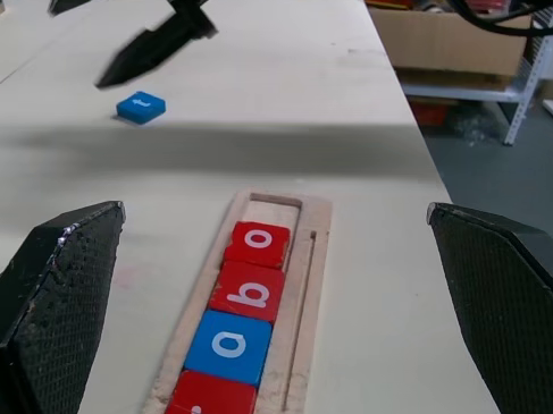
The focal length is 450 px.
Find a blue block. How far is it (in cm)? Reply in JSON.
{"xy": [229, 345], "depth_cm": 19.6}
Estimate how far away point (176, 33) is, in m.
0.275
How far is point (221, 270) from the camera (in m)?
0.231
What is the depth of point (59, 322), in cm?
7.0
